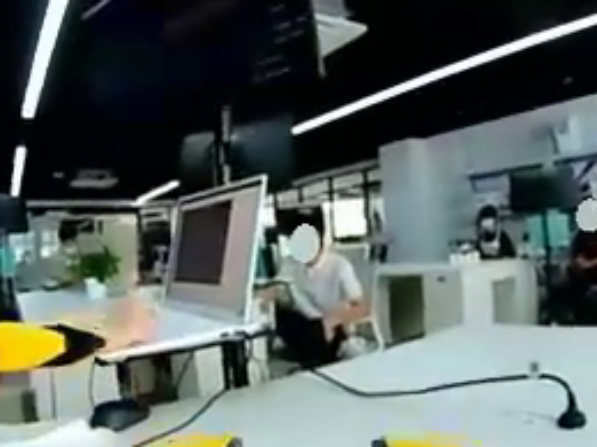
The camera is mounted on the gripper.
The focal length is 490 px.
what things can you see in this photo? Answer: there are desks, screens, a potted plant, a few people, black cables and some yellow parts near the edge.
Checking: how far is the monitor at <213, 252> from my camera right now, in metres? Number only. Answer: 0.901
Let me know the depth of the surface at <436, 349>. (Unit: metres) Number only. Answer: 1.022
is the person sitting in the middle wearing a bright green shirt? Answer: no, the shirt looks white or light grey, not bright green.
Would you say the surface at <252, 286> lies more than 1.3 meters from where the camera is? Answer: No.
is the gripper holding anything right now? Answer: no, it doesn't look like the gripper is holding anything.
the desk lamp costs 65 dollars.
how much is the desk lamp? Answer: 65 dollars
